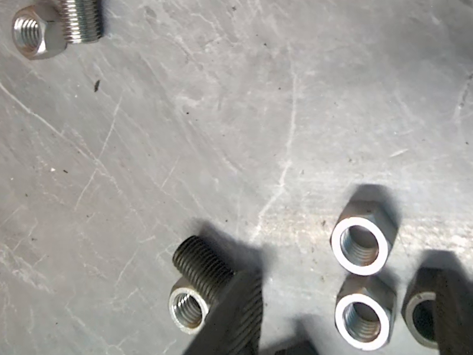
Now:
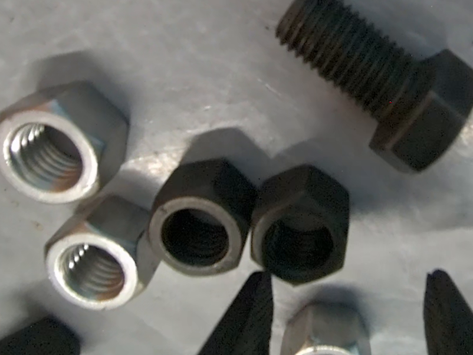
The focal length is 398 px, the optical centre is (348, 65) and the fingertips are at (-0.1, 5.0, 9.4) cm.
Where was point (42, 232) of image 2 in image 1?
[324, 284]
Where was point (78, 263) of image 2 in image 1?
[350, 313]
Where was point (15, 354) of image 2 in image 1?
out of view
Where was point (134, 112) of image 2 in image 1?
[401, 227]
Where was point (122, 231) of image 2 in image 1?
[382, 300]
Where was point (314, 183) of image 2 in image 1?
out of view
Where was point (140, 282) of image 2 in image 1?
[387, 338]
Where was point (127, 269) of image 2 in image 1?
[383, 327]
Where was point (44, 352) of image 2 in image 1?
out of view
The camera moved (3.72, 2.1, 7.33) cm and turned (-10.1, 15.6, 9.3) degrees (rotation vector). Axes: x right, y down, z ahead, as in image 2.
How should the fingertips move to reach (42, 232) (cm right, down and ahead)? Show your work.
Match in image 1: (324, 284)
Lens distortion: small
With the camera's turn undone = (324, 284) rotated by (10.1, -15.6, -9.3) degrees = (247, 216)
Shift in x = 247 − 42 = 205 px
Pixels from centre = 247 − 348 = -101 px
Depth = (focal length × move right − pixels from centre × move ahead) ÷ shift = (398 × 3.72 − (-101) × 7.33) ÷ 205 = (1480.56 − (-740.33)) ÷ 205 = 2220.89 ÷ 205 = 10.8 cm
Right of the camera ≈ -8.3 cm
Down from the camera ≈ 4.3 cm
Offset = (right, down, depth) − fingertips = (-8.3, 4.3, 10.8) − (-0.1, 5.0, 9.4) = (-8.2, -0.7, 1.4) cm
Between the fingers? no
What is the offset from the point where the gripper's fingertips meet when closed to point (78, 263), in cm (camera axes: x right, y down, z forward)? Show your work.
Match in image 1: (350, 313)
Lens distortion: small
With the camera's turn undone = (350, 313) rotated by (10.1, -15.6, -9.3) degrees = (277, 234)
Shift in x = 277 − 78 = 199 px
Pixels from centre = 277 − 348 = -71 px
Depth = (focal length × move right − pixels from centre × move ahead) ÷ shift = (398 × 3.72 − (-71) × 7.33) ÷ 199 = (1480.56 − (-520.43)) ÷ 199 = 2000.99 ÷ 199 = 10.1 cm
Right of the camera ≈ -6.9 cm
Down from the camera ≈ 4.7 cm
Offset = (right, down, depth) − fingertips = (-6.9, 4.7, 10.1) − (-0.1, 5.0, 9.4) = (-6.8, -0.3, 0.7) cm
Between the fingers? no
